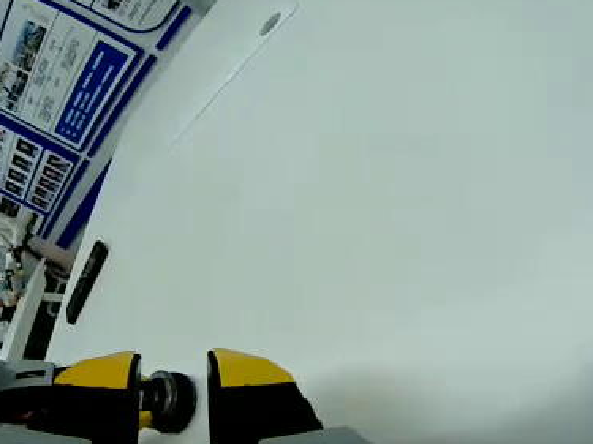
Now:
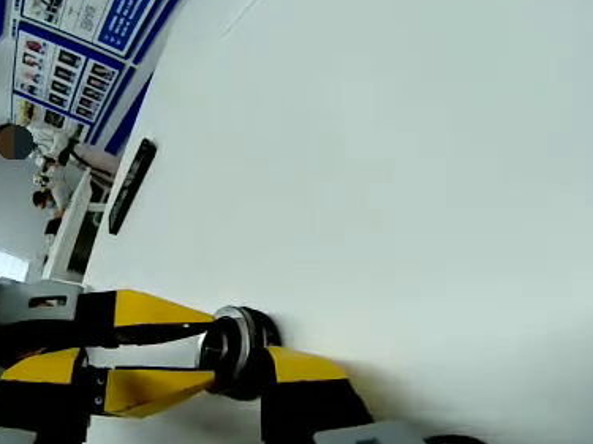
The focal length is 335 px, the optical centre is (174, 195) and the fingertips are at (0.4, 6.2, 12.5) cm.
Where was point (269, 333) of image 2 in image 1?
[187, 389]
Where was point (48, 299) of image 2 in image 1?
[29, 373]
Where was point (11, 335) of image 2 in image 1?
[2, 400]
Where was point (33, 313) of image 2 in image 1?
[20, 383]
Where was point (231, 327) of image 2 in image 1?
[160, 385]
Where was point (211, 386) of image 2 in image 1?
[150, 423]
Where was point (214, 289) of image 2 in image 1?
[153, 361]
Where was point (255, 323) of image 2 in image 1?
[176, 382]
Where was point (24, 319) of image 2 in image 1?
[12, 387]
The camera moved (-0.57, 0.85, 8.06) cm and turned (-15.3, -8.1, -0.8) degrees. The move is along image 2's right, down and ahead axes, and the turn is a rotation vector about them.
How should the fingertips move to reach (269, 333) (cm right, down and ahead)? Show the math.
In image 1: (187, 389)
Lens distortion: too large to triangulate
Depth ≈ 13.1 cm
Right of the camera ≈ 4.1 cm
Down from the camera ≈ 5.9 cm
Offset = (right, down, depth) − fingertips = (4.1, 5.9, 13.1) − (0.4, 6.2, 12.5) = (3.7, -0.3, 0.6) cm
Between the fingers? maybe
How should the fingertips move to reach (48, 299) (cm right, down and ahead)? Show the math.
In image 1: (29, 373)
Lens distortion: too large to triangulate
Depth ≈ 16.6 cm
Right of the camera ≈ -6.8 cm
Down from the camera ≈ 5.6 cm
Offset = (right, down, depth) − fingertips = (-6.8, 5.6, 16.6) − (0.4, 6.2, 12.5) = (-7.2, -0.6, 4.1) cm
Between the fingers? no
